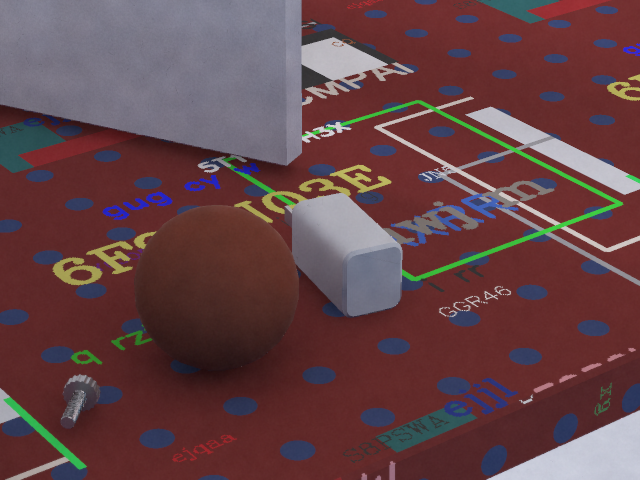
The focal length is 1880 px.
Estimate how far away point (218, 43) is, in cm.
77.6
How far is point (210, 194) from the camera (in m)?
0.775
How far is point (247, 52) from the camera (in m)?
0.771
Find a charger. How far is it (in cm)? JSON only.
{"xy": [346, 254], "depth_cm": 67.2}
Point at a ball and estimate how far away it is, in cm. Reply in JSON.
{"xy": [216, 287], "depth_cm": 61.9}
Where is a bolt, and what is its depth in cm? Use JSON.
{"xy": [78, 398], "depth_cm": 62.2}
